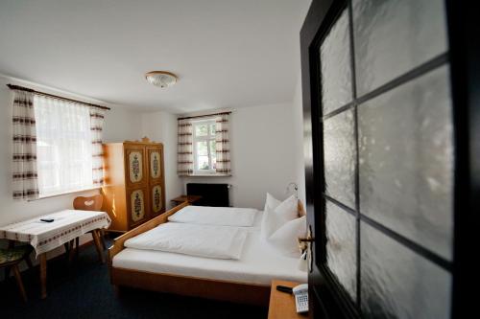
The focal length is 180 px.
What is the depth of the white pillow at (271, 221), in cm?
201.8
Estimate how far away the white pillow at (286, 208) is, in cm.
228.5
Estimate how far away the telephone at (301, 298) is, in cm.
114.2
